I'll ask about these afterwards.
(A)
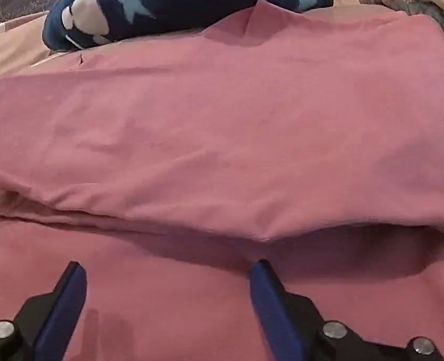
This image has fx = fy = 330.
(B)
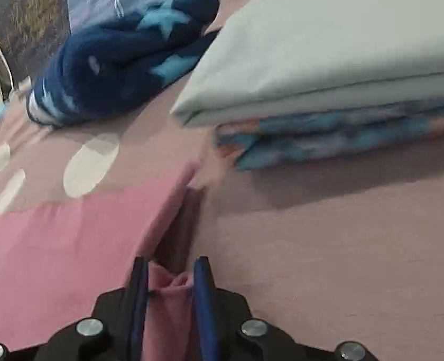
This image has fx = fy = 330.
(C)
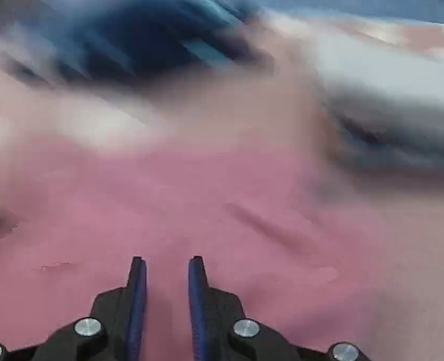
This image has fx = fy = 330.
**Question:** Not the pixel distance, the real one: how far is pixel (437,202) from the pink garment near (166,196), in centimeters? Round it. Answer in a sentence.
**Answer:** That's roughly 15 centimeters.

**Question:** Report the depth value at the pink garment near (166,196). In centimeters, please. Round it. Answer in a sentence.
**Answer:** The pink garment near (166,196) sits about 16 centimeters away.

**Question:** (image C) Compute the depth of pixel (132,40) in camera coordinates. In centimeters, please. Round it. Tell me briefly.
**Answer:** 24 centimeters or so.

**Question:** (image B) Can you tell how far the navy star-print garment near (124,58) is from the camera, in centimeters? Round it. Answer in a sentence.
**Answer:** The navy star-print garment near (124,58) sits about 28 centimeters away.

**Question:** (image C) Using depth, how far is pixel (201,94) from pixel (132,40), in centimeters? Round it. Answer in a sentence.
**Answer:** The distance is about 7 centimeters.

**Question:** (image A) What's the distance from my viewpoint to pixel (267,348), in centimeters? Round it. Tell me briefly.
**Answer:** Estimated at 10 centimeters.

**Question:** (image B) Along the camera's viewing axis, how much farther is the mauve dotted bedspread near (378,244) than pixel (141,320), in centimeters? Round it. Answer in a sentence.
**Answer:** The mauve dotted bedspread near (378,244) is farther by 2 centimeters.

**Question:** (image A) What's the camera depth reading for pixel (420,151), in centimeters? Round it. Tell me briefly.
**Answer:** Somewhere near 12 centimeters.

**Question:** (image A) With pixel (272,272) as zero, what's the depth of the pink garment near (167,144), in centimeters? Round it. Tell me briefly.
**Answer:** Around 6 centimeters deeper.

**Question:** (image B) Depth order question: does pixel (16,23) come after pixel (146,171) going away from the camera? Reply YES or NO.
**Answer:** YES.

